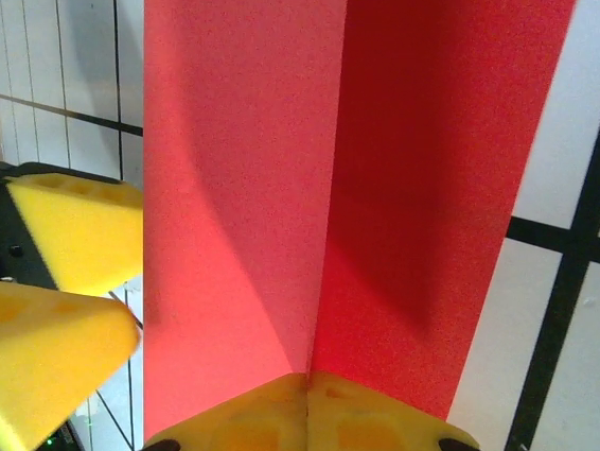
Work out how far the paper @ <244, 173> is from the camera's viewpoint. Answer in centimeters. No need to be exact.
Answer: About 9 cm.
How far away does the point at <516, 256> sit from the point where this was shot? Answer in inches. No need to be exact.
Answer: About 3 in.
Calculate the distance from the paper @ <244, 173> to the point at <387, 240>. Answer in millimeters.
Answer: About 35 mm.
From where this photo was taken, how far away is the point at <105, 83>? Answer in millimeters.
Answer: About 213 mm.
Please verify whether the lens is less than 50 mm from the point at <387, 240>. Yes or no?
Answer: No.
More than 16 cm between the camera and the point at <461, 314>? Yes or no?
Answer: No.
